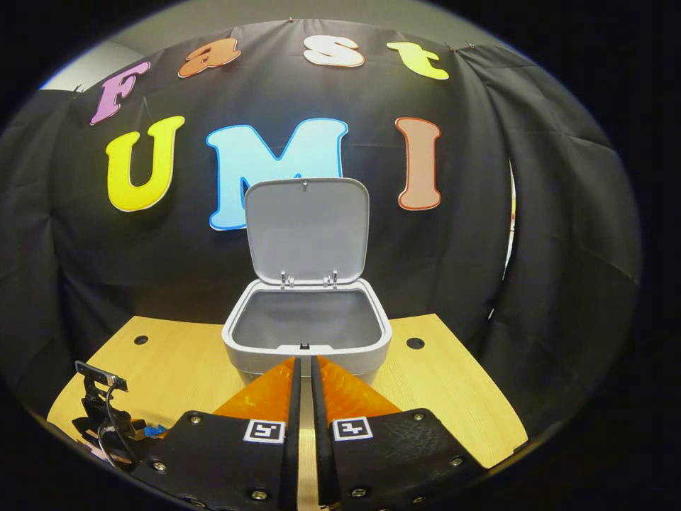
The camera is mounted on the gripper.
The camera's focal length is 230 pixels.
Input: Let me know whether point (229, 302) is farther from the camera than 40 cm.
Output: Yep
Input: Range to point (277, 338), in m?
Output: 0.435
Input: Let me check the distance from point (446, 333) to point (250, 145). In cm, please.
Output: 80.4
